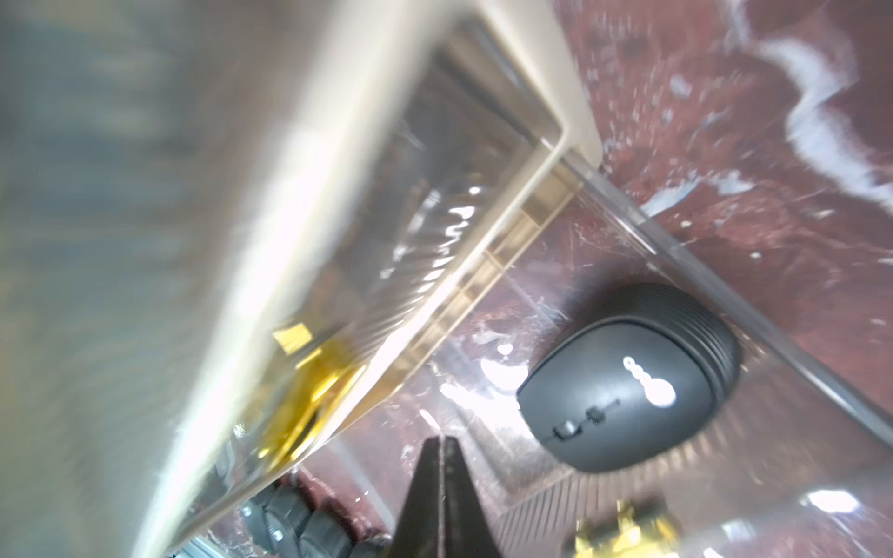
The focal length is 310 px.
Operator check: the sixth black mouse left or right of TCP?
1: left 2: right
2
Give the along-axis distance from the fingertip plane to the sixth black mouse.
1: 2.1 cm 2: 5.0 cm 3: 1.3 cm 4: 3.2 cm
4
